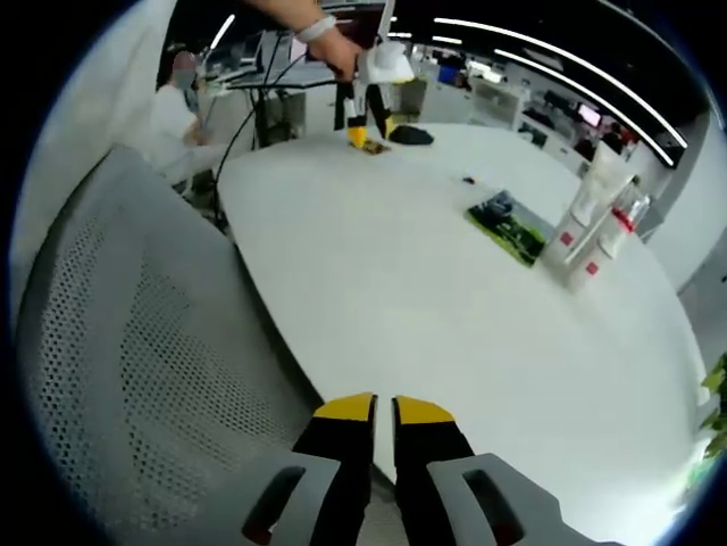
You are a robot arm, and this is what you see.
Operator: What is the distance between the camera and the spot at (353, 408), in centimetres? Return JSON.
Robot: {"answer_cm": 8.9}
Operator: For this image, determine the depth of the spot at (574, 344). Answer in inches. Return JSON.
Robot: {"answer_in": 8.0}
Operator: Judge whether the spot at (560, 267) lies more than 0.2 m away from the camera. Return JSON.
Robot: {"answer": true}
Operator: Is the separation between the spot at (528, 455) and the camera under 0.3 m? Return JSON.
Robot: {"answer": true}
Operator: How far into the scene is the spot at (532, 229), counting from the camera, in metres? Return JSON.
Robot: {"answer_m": 0.310}
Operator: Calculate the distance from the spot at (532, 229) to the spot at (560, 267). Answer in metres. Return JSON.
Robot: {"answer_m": 0.084}
